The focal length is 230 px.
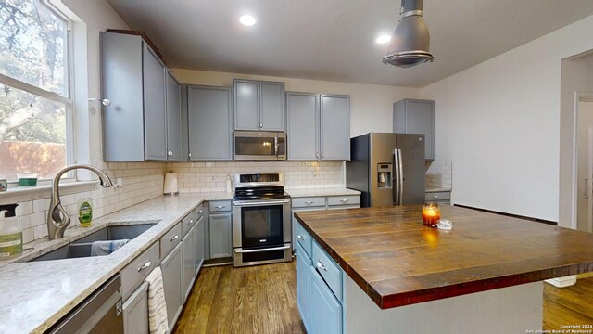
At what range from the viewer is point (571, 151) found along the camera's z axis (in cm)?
236

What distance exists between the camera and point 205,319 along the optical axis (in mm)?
1960

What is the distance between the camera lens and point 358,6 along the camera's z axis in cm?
197

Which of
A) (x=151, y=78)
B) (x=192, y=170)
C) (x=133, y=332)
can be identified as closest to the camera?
(x=133, y=332)

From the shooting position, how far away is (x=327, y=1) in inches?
75.0

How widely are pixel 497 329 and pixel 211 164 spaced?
3.36 m

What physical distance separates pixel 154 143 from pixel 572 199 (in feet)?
13.8

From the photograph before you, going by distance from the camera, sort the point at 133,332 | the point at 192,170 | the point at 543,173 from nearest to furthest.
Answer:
the point at 133,332 < the point at 543,173 < the point at 192,170

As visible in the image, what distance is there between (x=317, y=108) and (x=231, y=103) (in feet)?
4.14

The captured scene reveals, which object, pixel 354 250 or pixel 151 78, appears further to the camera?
pixel 151 78

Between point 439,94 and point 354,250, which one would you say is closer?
point 354,250

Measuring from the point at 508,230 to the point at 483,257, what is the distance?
1.90ft

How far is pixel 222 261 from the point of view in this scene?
298 cm

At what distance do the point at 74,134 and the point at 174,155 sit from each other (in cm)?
102

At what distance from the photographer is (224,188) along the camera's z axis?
345cm

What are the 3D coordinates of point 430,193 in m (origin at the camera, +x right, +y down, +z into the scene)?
(2.08, 0.41, 3.55)

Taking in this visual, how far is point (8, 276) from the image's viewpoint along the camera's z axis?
2.90ft

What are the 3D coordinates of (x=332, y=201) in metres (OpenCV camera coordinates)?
(0.51, 0.50, 3.26)

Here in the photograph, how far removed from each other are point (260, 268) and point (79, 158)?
2.15 metres

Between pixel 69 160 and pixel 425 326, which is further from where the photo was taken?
pixel 69 160

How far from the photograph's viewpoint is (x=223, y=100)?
3.14m

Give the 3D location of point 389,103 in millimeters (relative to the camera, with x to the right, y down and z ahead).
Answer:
(1669, -1137, 4082)

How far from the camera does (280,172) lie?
3.54 metres
